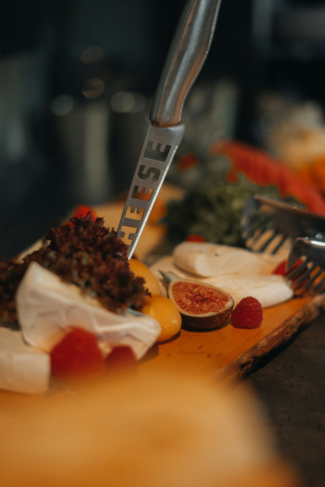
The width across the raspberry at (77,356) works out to 2.5 centimeters.
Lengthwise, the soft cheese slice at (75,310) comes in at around 7.7 centimeters.
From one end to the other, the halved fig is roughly 5.0 centimeters.
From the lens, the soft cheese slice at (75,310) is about 36.7 centimeters away.
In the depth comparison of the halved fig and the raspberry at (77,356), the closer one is the raspberry.
